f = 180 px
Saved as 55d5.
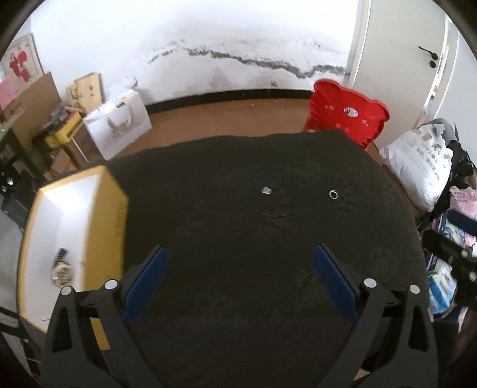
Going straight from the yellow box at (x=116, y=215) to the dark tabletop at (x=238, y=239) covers 9.2 inches.
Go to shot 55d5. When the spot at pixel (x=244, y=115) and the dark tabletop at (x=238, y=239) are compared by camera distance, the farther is the spot at pixel (x=244, y=115).
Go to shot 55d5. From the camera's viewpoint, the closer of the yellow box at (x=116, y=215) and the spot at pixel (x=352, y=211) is the yellow box at (x=116, y=215).
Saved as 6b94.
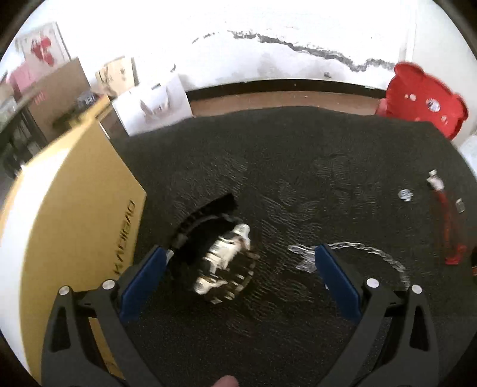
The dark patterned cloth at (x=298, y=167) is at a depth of 7.5 inches.
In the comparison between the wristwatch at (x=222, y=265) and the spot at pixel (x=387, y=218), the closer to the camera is the wristwatch at (x=222, y=265).
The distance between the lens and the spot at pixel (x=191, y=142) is 9.5 inches.
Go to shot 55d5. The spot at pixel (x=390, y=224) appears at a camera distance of 12.2 inches.
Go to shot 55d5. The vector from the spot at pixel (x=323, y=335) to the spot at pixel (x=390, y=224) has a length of 11.3 inches.
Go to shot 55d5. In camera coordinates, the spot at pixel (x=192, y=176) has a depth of 15.2 inches.
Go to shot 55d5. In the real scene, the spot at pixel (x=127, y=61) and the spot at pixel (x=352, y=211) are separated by 65.5 inches, point to point.
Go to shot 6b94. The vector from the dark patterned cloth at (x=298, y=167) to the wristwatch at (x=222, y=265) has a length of 5.2 inches.
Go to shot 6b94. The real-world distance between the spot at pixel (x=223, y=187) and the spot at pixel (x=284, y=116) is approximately 6.1 inches.
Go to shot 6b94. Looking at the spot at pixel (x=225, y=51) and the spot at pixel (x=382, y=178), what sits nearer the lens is the spot at pixel (x=382, y=178).
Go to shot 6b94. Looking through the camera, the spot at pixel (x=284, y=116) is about 10.0 inches away.
